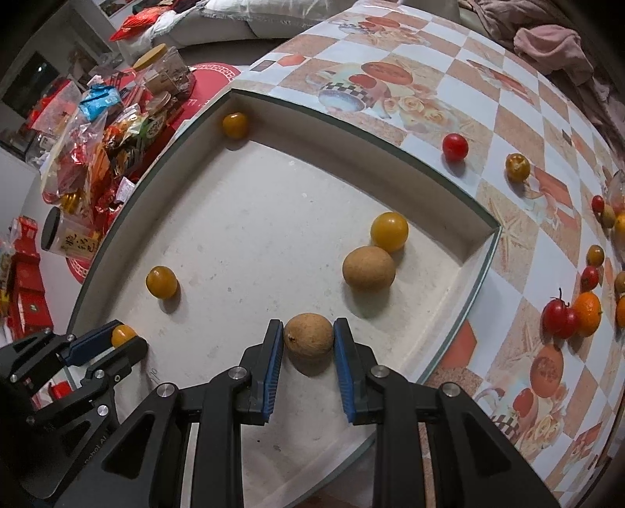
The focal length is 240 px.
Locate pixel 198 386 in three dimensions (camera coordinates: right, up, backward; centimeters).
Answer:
(-3.8, -4.2, -7.1)

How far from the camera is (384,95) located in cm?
16.4

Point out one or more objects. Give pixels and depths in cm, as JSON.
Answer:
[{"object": "red tomato", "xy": [455, 147], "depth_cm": 13.0}, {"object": "brown longan-like fruit", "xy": [308, 339], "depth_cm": 11.0}, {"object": "yellow tomato", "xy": [389, 231], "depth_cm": 12.0}, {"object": "tray", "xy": [260, 228], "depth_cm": 14.9}]

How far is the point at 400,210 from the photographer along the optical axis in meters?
0.140

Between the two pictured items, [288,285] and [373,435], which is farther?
[288,285]

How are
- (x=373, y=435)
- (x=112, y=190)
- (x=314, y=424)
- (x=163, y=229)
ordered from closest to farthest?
1. (x=373, y=435)
2. (x=314, y=424)
3. (x=163, y=229)
4. (x=112, y=190)

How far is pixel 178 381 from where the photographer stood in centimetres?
13.3

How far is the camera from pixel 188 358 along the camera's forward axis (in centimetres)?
13.6

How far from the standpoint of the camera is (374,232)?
0.126m

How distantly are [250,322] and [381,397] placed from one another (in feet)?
0.297

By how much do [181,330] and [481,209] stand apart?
195 millimetres

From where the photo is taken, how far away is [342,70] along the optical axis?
6.96 inches

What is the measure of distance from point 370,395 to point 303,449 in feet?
0.286

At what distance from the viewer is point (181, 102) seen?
47.5 cm

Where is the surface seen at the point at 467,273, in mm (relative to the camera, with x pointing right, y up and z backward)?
(90, -4, -112)

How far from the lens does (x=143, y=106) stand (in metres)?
0.485

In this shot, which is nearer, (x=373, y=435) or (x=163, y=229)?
(x=373, y=435)

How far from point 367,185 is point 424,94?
0.414 feet
